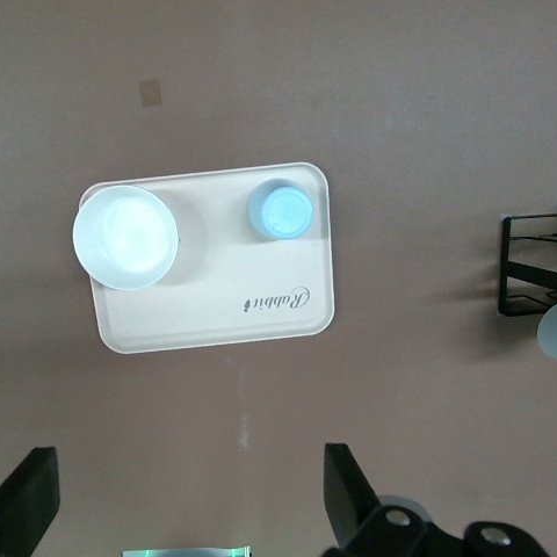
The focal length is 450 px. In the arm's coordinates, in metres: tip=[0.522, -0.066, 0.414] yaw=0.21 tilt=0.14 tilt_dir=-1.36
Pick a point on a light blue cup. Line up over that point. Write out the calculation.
Light blue cup: pixel (281, 209)
Where the gripper would land: (213, 257)
Offset right in the picture ≈ 0.075 m
Offset up in the picture ≈ 0.064 m
Picture right, in the arm's axes = (cos(yaw), sin(yaw)) = (cos(0.21), sin(0.21)) = (0.978, 0.208)
Picture up, in the arm's axes = (-sin(yaw), cos(yaw)) = (-0.208, 0.978)
Move = offset right × picture right + offset up × picture up = 0.075 × (0.978, 0.208) + 0.064 × (-0.208, 0.978) = (0.060, 0.078) m
New position = tip + move = (0.522, -0.066) + (0.060, 0.078) = (0.582, 0.012) m
Distance to move = √(0.060² + 0.078²) = 0.098 m
Already lined up (within 0.02 m)? 0.098 ≥ 0.02, so no
